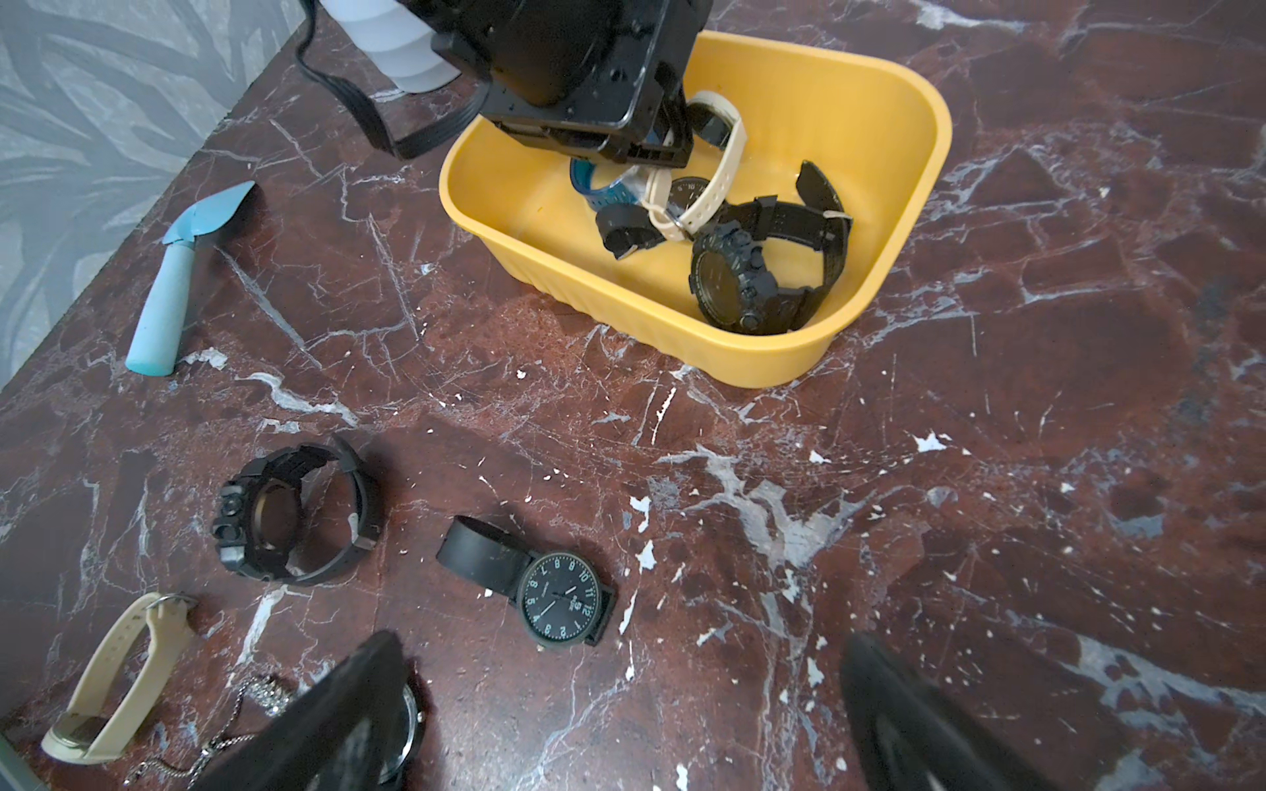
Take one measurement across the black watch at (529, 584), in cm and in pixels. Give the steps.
True size ≈ 8.6 cm
Edge pixels: (444, 542), (606, 623)
Apparent size = √((606 - 444)² + (623 - 542)²) = 181 px
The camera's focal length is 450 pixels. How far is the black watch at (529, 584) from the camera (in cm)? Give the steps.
Distance from the camera = focal length · true size / apparent size = 450 · 8.6 / 181 = 21.4 cm
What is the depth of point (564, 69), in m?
0.164
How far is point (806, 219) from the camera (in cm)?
24.7
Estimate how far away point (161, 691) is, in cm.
23.7
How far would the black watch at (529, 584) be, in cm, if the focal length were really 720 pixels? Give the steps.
Distance from the camera = focal length · true size / apparent size = 720 · 8.6 / 181 = 34.2 cm
